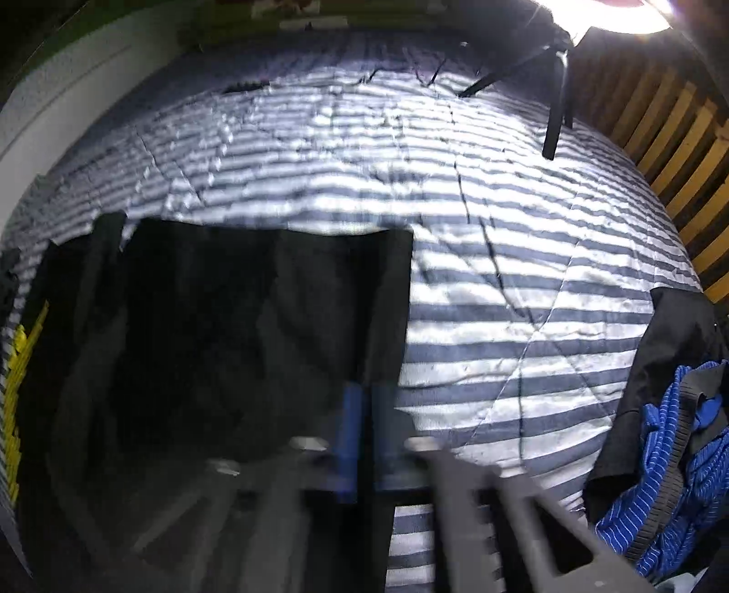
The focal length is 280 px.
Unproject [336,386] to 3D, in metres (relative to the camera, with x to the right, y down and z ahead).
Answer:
(-0.012, 0.034, 0.132)

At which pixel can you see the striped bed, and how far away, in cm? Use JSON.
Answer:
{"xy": [523, 283], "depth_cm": 15.7}

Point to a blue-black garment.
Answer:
(669, 437)

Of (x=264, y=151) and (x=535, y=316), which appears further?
(x=264, y=151)

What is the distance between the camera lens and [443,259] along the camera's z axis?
16.1 cm

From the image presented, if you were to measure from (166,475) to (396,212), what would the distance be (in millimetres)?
212

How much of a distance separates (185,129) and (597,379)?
46.5cm

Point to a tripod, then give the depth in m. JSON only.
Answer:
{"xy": [553, 119], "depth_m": 0.203}

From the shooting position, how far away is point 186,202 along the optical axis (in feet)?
0.59

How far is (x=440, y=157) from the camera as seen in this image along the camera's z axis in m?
0.20

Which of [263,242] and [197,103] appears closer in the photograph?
[263,242]

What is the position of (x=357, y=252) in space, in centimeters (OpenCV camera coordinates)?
(-0.3, -3.6, 16.0)

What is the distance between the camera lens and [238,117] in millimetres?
234

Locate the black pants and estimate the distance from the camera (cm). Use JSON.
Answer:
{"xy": [237, 337], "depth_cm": 13.8}

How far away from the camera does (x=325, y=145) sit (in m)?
0.20

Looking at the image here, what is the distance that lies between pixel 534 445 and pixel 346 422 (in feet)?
0.36

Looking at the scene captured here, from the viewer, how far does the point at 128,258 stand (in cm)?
15.4

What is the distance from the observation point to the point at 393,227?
169 millimetres

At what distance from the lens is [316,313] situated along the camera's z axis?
14.5 cm

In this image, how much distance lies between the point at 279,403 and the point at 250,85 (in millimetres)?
419

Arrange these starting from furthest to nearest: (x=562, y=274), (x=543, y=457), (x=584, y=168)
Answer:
(x=584, y=168)
(x=562, y=274)
(x=543, y=457)
